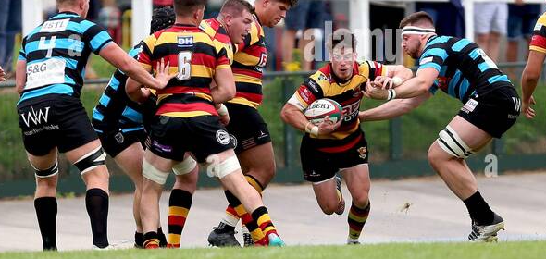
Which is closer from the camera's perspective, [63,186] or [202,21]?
[202,21]

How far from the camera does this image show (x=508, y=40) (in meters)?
19.4

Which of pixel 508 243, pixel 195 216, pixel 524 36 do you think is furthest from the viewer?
pixel 524 36

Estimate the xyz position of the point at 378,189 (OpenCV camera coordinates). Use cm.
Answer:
(98, 56, 1771)

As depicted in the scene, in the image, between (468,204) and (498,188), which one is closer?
(468,204)

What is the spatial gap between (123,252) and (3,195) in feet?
19.6

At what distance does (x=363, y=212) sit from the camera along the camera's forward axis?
13.1 meters

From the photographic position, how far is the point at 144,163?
12.5 metres

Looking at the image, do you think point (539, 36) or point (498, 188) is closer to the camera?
point (539, 36)

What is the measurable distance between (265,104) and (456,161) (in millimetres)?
5547

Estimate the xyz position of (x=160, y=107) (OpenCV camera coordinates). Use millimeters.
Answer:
(-711, -138, 12095)

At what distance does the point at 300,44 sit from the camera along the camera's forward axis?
61.7 feet

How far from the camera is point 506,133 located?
1881cm

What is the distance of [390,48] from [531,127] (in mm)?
1617

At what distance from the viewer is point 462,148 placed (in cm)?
1268

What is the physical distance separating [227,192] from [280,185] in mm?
4882

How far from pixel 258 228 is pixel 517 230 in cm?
407

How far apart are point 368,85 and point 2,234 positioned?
379 cm

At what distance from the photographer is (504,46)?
1934 cm

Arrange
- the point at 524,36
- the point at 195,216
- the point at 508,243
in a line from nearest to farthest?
1. the point at 508,243
2. the point at 195,216
3. the point at 524,36

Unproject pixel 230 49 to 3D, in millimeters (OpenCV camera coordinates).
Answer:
(-276, -526, 12522)

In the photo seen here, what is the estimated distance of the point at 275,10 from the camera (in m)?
12.8

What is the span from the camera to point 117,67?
11999 millimetres
